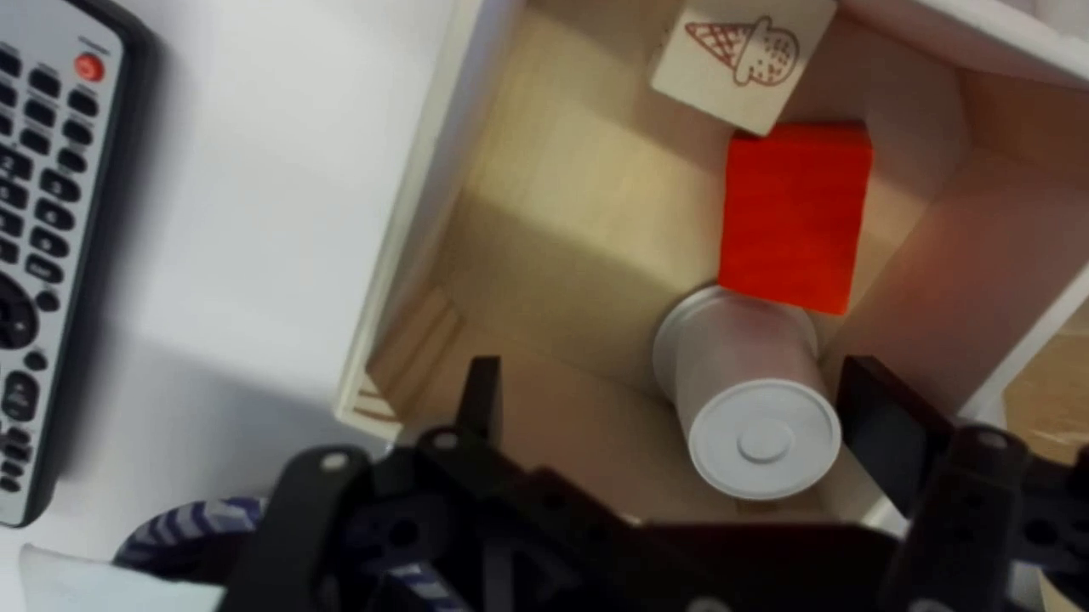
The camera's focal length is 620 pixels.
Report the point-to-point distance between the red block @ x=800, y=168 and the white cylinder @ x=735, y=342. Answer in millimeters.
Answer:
48 mm
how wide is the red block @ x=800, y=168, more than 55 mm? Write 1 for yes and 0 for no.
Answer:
0
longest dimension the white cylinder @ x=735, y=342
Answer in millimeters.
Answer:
63 mm
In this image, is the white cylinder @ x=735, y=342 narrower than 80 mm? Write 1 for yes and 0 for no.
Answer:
1
